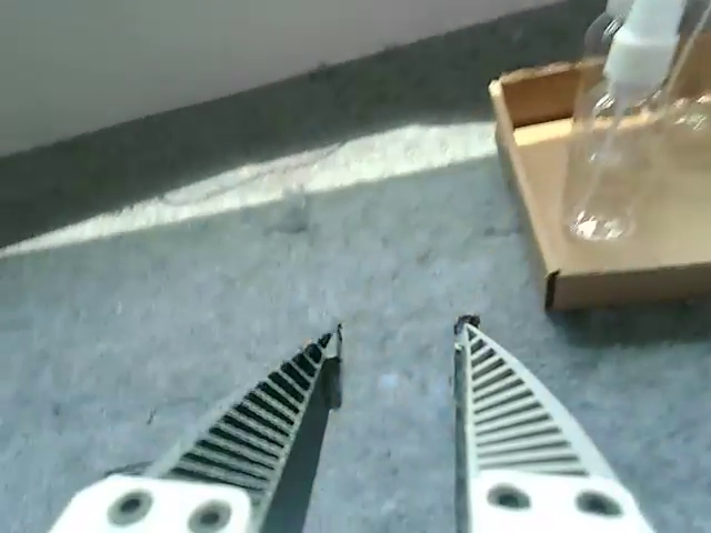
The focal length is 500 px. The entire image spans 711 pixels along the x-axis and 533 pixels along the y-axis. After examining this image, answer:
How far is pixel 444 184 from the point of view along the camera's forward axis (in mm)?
331

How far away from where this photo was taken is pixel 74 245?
0.390 m

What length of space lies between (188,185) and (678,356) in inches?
13.43

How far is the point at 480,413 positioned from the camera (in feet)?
0.318

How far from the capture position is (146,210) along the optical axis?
39.2cm

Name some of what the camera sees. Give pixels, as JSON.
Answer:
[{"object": "box", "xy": [622, 260]}]

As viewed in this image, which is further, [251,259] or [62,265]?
[62,265]

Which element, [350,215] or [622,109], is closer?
[622,109]

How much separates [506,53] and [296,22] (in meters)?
0.168

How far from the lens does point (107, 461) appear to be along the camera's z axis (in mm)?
282

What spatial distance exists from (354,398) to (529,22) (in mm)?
329

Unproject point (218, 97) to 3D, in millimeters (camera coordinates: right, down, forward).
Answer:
(-123, -153, 453)

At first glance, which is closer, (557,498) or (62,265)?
(557,498)

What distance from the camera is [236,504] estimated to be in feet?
0.247

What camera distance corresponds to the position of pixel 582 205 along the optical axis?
27.6 centimetres

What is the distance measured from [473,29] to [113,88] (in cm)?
31.1

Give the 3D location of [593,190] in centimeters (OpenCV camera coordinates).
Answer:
(12.3, -3.9, 26.1)

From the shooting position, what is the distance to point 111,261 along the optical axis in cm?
37.0
